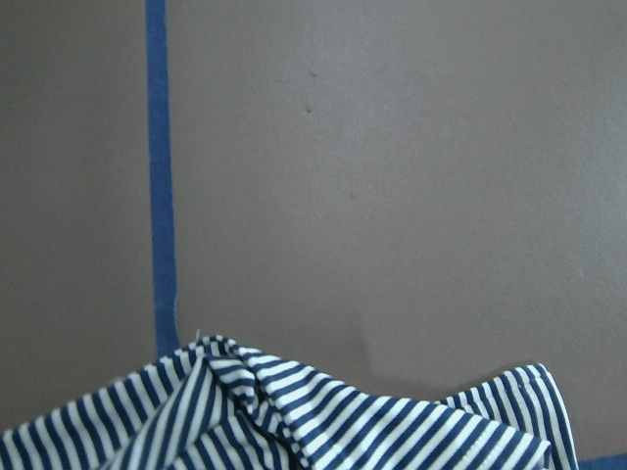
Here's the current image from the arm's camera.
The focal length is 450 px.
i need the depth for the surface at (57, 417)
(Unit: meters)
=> 0.167 m
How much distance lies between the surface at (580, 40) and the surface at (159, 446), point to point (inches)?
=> 12.2 in
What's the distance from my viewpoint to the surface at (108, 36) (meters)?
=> 0.221 m
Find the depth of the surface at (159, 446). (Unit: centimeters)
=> 16.9 cm
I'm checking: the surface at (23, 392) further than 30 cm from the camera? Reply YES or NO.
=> NO
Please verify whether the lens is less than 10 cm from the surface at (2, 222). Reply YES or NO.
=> NO
